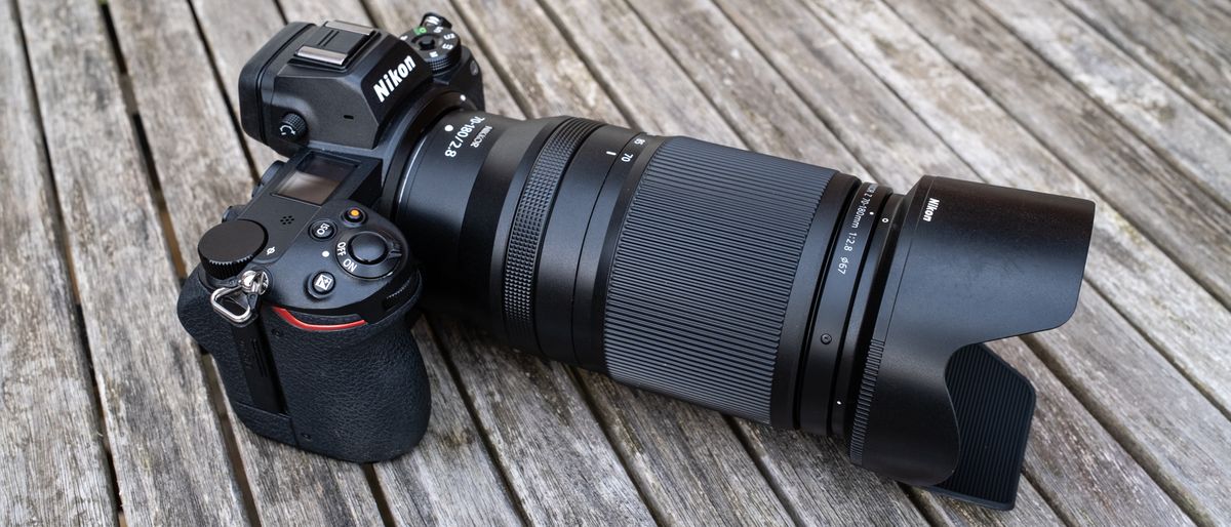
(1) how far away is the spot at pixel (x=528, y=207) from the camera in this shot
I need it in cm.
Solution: 50.2
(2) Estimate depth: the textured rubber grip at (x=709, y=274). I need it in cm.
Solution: 48.5
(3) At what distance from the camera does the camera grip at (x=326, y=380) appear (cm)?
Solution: 49.0
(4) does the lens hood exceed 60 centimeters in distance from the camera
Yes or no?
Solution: no
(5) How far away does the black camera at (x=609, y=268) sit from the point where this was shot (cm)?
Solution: 49.3
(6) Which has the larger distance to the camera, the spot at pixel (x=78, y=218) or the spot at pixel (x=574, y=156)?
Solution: spot at pixel (x=78, y=218)
